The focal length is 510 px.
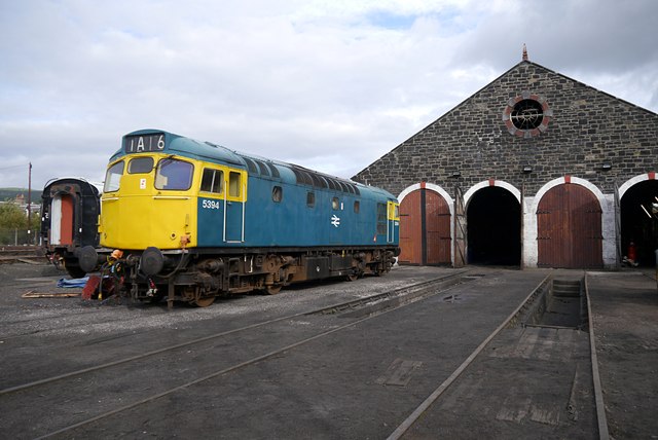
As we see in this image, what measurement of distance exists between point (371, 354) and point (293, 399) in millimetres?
2030

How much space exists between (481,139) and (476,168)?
1.43 m

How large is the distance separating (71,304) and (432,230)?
18.1 meters

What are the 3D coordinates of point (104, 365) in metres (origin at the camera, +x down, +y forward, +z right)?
(1.71, 5.93, -2.63)

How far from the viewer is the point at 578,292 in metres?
17.3

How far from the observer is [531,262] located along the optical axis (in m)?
23.6

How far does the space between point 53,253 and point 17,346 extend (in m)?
9.86

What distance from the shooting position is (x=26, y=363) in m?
6.16

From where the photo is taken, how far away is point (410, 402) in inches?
189

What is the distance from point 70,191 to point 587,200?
21.2 meters

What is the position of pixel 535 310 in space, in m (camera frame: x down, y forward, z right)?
(2.17, 12.07, 4.92)

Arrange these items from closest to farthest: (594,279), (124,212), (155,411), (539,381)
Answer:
(155,411) → (539,381) → (124,212) → (594,279)

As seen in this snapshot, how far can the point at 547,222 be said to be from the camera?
23500 mm

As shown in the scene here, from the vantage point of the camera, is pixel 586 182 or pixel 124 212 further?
pixel 586 182

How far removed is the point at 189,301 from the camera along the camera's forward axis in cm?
1035

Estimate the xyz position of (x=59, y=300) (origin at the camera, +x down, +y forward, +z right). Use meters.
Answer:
(1.87, 11.73, -6.26)

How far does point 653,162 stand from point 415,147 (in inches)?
415

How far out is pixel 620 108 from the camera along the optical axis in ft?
74.3

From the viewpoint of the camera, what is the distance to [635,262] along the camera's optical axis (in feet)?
76.4

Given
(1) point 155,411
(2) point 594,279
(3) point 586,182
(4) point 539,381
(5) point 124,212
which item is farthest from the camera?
(3) point 586,182

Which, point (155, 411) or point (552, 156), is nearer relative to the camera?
point (155, 411)

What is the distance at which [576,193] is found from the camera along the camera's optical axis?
23141 mm

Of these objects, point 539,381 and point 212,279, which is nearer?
point 539,381
